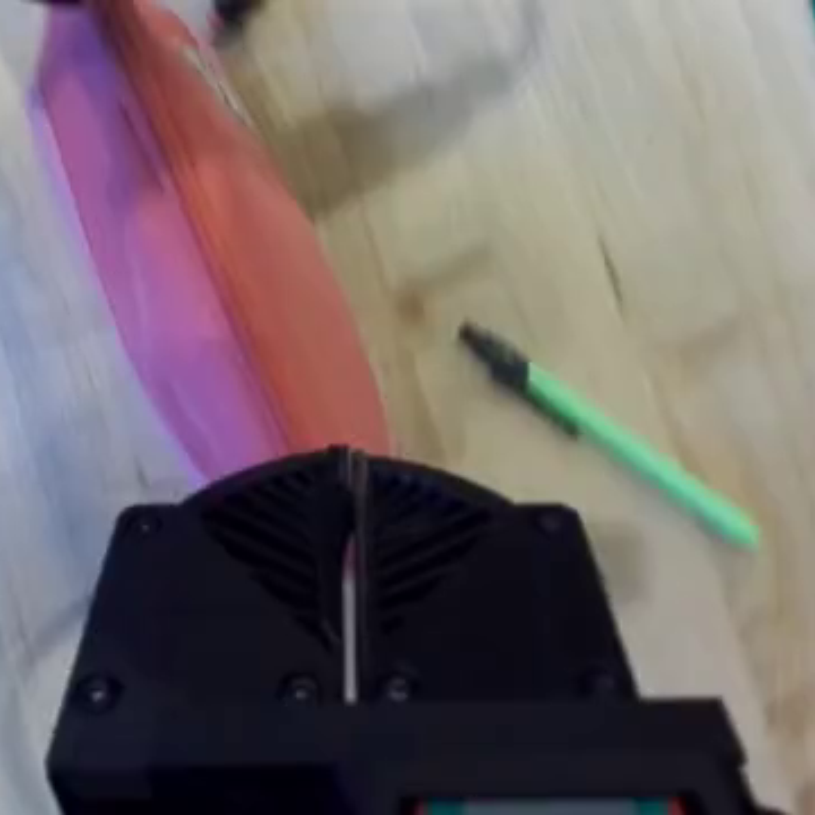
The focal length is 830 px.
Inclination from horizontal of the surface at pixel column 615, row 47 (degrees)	0
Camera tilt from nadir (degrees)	6
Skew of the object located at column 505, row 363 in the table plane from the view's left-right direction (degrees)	39
